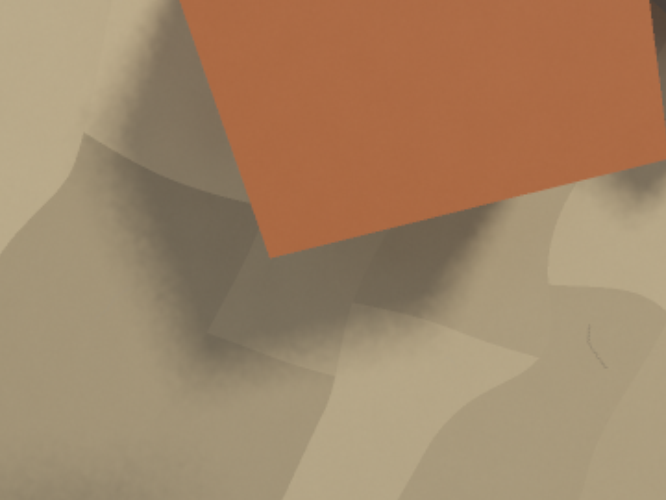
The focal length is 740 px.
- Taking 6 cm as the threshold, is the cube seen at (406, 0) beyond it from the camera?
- Yes.
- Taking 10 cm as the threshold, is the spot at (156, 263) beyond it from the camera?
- Yes.
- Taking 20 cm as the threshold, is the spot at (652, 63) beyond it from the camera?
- No.
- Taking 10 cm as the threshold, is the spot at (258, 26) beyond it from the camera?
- No.
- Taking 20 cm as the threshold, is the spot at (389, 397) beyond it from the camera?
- No.
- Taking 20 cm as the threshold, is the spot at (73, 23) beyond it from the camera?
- No.
